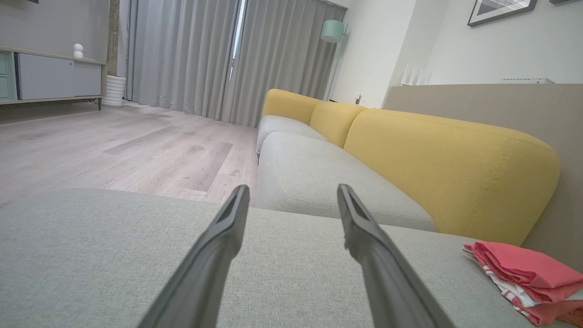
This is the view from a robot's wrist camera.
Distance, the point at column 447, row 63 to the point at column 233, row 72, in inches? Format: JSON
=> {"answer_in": 108.7}
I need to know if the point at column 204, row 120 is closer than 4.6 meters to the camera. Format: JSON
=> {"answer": true}
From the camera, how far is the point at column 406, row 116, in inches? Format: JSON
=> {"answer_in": 44.5}
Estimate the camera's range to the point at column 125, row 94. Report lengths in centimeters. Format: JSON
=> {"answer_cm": 319.5}
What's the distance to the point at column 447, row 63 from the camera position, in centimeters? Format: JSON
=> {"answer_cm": 157.1}
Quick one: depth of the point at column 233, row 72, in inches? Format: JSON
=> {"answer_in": 131.0}
